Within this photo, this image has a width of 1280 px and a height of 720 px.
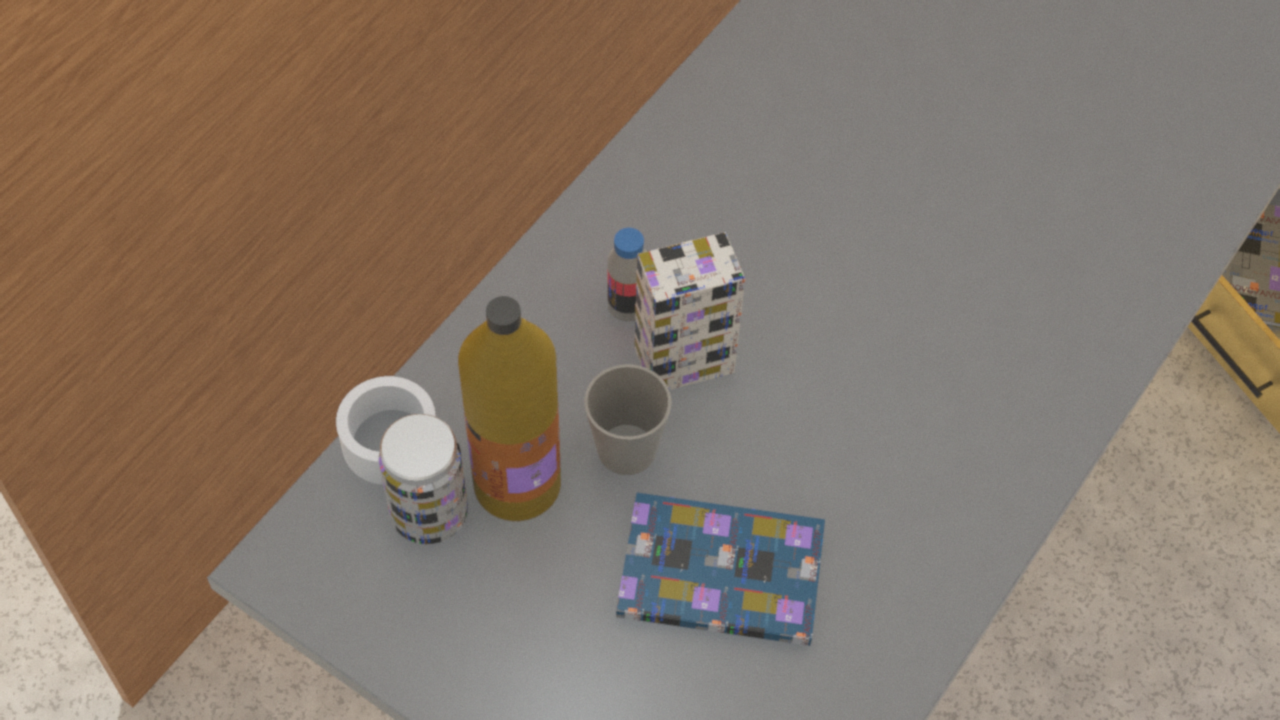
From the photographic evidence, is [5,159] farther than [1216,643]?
No

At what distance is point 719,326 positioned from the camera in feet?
6.03

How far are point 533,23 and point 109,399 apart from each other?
79.7 cm

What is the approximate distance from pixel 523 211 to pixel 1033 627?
3.195 feet

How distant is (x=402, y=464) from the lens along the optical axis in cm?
170.9

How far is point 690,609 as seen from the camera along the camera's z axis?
5.790 ft

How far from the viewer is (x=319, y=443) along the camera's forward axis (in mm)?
2633

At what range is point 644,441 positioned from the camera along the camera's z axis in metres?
1.78

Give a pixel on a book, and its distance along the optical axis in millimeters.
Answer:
(722,569), 1788 millimeters

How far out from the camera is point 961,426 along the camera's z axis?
1.90 meters

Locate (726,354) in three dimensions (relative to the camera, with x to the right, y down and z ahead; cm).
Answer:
(8.8, -0.6, 188.7)

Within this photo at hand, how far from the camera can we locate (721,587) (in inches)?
69.98

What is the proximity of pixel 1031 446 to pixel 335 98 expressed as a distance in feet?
2.96

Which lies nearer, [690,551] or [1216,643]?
[690,551]

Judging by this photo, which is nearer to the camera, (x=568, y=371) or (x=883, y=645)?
(x=883, y=645)

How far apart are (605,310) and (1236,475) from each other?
1.27 metres

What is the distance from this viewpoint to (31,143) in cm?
175.2

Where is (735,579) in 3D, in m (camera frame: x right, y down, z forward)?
(0.092, 0.211, 1.782)
